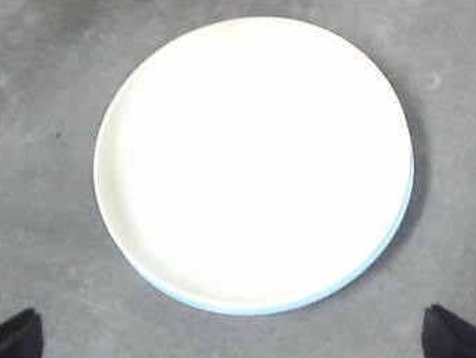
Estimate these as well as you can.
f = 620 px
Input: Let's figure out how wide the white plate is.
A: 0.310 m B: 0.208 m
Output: B
